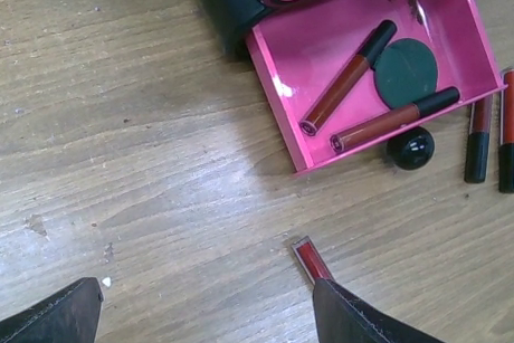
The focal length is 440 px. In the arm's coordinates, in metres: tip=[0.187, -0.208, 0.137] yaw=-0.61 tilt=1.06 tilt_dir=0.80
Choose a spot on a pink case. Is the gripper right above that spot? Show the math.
Pink case: pixel (302, 45)
Spot straight below the gripper: (159, 299)
Offset right in the picture ~ 0.091 m
Offset up in the picture ~ 0.171 m
Picture right, in the arm's axes = (cos(yaw), sin(yaw)) = (cos(-0.61), sin(-0.61)) = (0.820, -0.573)
Picture up, in the arm's axes = (-sin(yaw), cos(yaw)) = (0.573, 0.820)
Move = offset right * picture right + offset up * picture up = 0.091 * (0.820, -0.573) + 0.171 * (0.573, 0.820) = (0.173, 0.088) m
New position = tip + move = (0.187, -0.208) + (0.173, 0.088) = (0.360, -0.120) m
Distance to move = sqrt(0.173**2 + 0.088**2) = 0.194 m
Lined up (within 0.02 m)? 0.194 >= 0.02, so no
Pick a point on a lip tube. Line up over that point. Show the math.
Lip tube: pixel (357, 135)
Spot straight below the gripper: (159, 299)
Offset right in the picture ~ 0.127 m
Offset up in the picture ~ 0.108 m
Picture right, in the arm's axes = (cos(yaw), sin(yaw)) = (cos(-0.61), sin(-0.61)) = (0.820, -0.573)
Picture up, in the arm's axes = (-sin(yaw), cos(yaw)) = (0.573, 0.820)
Move = offset right * picture right + offset up * picture up = 0.127 * (0.820, -0.573) + 0.108 * (0.573, 0.820) = (0.166, 0.016) m
New position = tip + move = (0.187, -0.208) + (0.166, 0.016) = (0.353, -0.192) m
Distance to move = sqrt(0.166**2 + 0.016**2) = 0.167 m
Lined up before moving (within 0.02 m)? 0.167 >= 0.02, so no
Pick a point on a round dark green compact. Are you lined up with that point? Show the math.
Round dark green compact: pixel (406, 68)
Spot straight below the gripper: (159, 299)
Offset right in the picture ~ 0.169 m
Offset up in the picture ~ 0.162 m
Picture right, in the arm's axes = (cos(yaw), sin(yaw)) = (cos(-0.61), sin(-0.61)) = (0.820, -0.573)
Picture up, in the arm's axes = (-sin(yaw), cos(yaw)) = (0.573, 0.820)
Move = offset right * picture right + offset up * picture up = 0.169 * (0.820, -0.573) + 0.162 * (0.573, 0.820) = (0.231, 0.036) m
New position = tip + move = (0.187, -0.208) + (0.231, 0.036) = (0.418, -0.172) m
Distance to move = sqrt(0.231**2 + 0.036**2) = 0.234 m
Lined up (within 0.02 m)? 0.234 >= 0.02, so no
